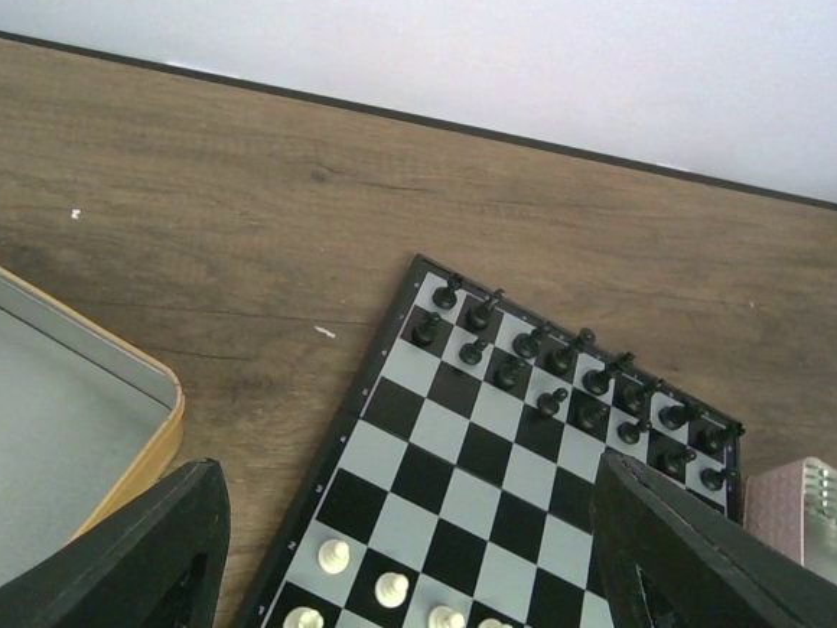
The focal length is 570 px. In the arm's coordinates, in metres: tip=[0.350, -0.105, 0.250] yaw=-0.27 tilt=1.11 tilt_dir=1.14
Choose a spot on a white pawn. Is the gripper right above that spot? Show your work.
White pawn: at (334, 552)
Where the gripper would land: below the picture
Gap right in the picture ≈ 0.029 m
Gap up in the picture ≈ 0.037 m
Picture right, in the arm's axes = (cos(yaw), sin(yaw)) = (cos(-0.27), sin(-0.27)) = (0.964, -0.267)
Picture up, in the arm's axes = (-sin(yaw), cos(yaw)) = (0.267, 0.964)
Move = gap right * picture right + gap up * picture up = 0.029 * (0.964, -0.267) + 0.037 * (0.267, 0.964) = (0.038, 0.028) m
New position = tip + move = (0.350, -0.105) + (0.038, 0.028) = (0.388, -0.077) m
Length of the move = sqrt(0.038^2 + 0.028^2) = 0.047 m
Lined up (within 0.02 m)? 0.047 >= 0.02, so no
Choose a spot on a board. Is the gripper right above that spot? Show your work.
Board: at (449, 484)
Where the gripper would land: below the picture
Gap right in the picture ≈ 0.095 m
Gap up in the picture ≈ 0.079 m
Picture right, in the arm's axes = (cos(yaw), sin(yaw)) = (cos(-0.27), sin(-0.27)) = (0.964, -0.267)
Picture up, in the arm's axes = (-sin(yaw), cos(yaw)) = (0.267, 0.964)
Move = gap right * picture right + gap up * picture up = 0.095 * (0.964, -0.267) + 0.079 * (0.267, 0.964) = (0.113, 0.051) m
New position = tip + move = (0.350, -0.105) + (0.113, 0.051) = (0.463, -0.054) m
Length of the move = sqrt(0.113^2 + 0.051^2) = 0.124 m
Lined up (within 0.02 m)? 0.124 >= 0.02, so no
